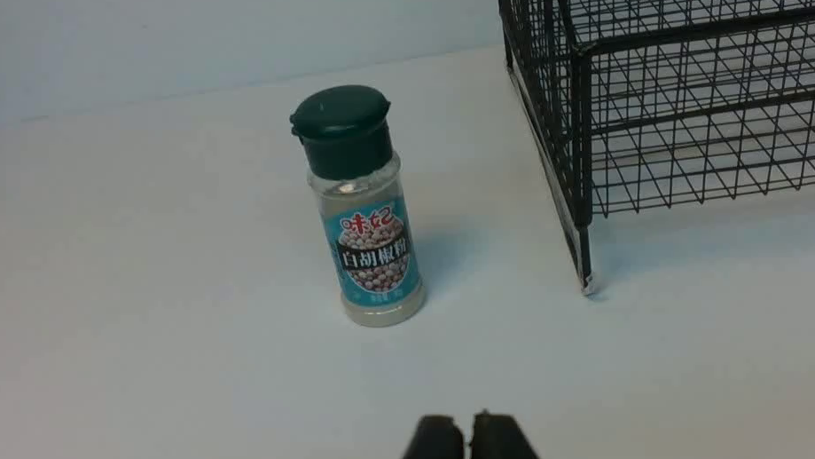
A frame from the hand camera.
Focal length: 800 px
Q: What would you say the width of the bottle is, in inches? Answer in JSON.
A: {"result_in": 1.4}
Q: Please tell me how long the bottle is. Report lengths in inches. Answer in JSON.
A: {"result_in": 4.2}
